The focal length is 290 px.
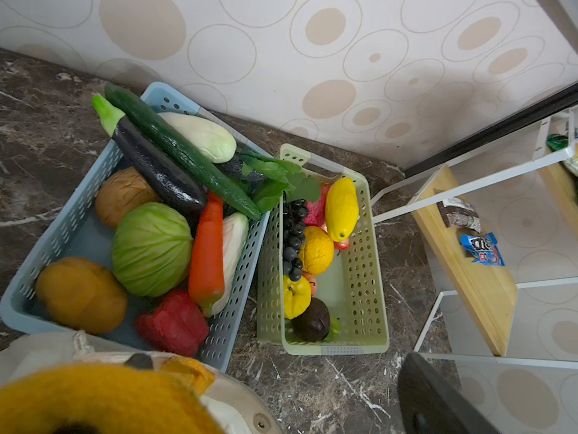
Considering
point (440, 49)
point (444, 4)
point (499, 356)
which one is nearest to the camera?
point (444, 4)

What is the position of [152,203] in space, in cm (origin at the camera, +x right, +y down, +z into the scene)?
(-15.6, -1.5, 32.2)

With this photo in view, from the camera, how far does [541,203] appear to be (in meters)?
0.66

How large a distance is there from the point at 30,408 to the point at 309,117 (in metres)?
0.60

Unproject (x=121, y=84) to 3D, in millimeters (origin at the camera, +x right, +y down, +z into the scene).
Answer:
(-264, -195, 436)

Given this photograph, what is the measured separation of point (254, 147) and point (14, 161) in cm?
29.2

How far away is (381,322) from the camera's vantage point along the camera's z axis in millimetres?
495

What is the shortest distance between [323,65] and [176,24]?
23.4cm

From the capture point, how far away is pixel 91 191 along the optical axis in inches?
12.57

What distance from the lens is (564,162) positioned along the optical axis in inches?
15.52

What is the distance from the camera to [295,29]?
1.350 feet

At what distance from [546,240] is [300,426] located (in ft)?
2.04

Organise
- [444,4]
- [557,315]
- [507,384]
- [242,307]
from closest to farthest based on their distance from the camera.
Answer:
[242,307] < [444,4] < [557,315] < [507,384]

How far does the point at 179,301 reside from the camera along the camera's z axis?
1.093ft

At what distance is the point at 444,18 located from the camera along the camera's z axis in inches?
16.83

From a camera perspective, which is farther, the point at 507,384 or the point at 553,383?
the point at 507,384

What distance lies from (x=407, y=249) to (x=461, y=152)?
0.27m

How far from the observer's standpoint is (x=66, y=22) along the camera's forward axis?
346mm

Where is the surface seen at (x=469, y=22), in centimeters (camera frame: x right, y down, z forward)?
(26.9, -27.3, 43.9)

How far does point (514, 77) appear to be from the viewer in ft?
1.85

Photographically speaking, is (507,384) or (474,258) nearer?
(474,258)

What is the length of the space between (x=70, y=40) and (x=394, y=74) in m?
0.51
